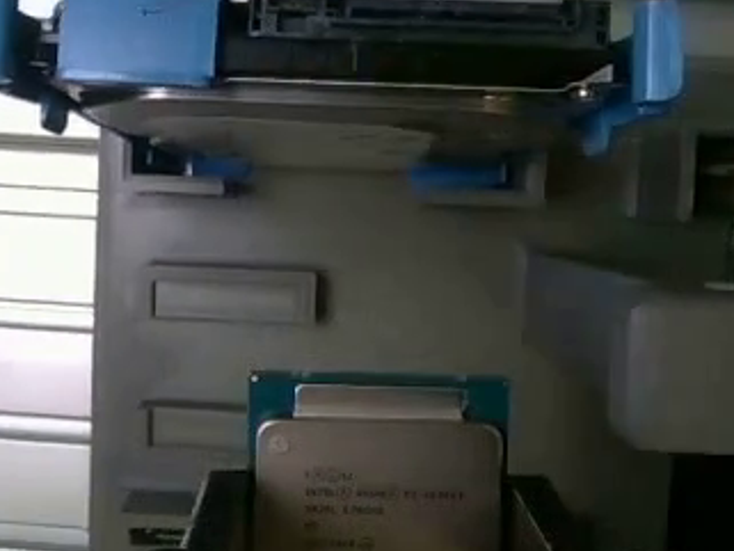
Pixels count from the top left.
> Along the viewing direction, how far away is the spot at pixel (113, 195) (centimeters)? No need to be exact. Just the number.
30
> How far does the camera sit from the cpu at (376, 529) (centimeters)? No need to be exact. Just the number.
14
> Give the depth of the spot at pixel (277, 478) relative to the camera. In centimeters, please. No need to be exact. Just the number.
14
> Work out which of the spot at pixel (693, 378) and the spot at pixel (645, 547) is closer to the camera.
spot at pixel (693, 378)
> Find the distance between the spot at pixel (259, 10) and the camera. In centimeters, please. No need to be exact. Just the number.
15
> From the camera, how far is the spot at pixel (254, 53) (centimeters)? No need to be exact. Just the number.
15
> Determine whether the spot at pixel (138, 19) is positioned at a distance of less than 10 centimeters from the camera. Reply YES or NO.
NO.
